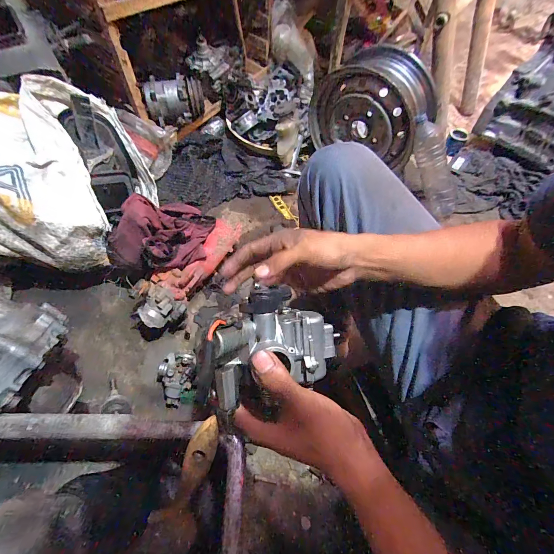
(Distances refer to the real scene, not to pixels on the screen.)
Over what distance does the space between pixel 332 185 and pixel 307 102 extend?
915 mm

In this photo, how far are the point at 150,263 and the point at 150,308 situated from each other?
0.107 meters

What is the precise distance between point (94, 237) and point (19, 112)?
304 millimetres

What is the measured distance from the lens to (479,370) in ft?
1.303

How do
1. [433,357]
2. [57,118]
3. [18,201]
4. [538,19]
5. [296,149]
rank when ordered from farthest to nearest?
[538,19] > [296,149] > [57,118] > [18,201] > [433,357]

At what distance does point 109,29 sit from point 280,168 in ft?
1.858

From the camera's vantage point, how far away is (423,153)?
34.87 inches

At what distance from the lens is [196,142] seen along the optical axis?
1.042m

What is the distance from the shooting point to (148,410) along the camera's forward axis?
0.676 meters

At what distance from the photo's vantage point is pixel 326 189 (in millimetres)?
433

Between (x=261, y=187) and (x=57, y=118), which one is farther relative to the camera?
(x=261, y=187)

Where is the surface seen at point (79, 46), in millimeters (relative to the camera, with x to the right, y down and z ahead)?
(-534, -624, 818)

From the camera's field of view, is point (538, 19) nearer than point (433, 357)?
No

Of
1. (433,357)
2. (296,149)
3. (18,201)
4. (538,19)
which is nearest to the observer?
(433,357)

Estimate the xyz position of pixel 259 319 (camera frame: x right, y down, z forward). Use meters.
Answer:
(-0.014, 0.034, 0.240)

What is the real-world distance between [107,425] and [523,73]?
52.59 inches

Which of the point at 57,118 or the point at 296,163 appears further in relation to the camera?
the point at 296,163

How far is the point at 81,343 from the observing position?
0.778 meters

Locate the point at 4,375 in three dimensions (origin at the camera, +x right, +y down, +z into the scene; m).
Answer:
(-0.365, 0.131, 0.402)

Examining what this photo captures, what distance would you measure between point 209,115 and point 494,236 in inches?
40.34

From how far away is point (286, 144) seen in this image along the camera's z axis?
994mm

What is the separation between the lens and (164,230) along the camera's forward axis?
74.2cm

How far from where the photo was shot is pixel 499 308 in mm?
399
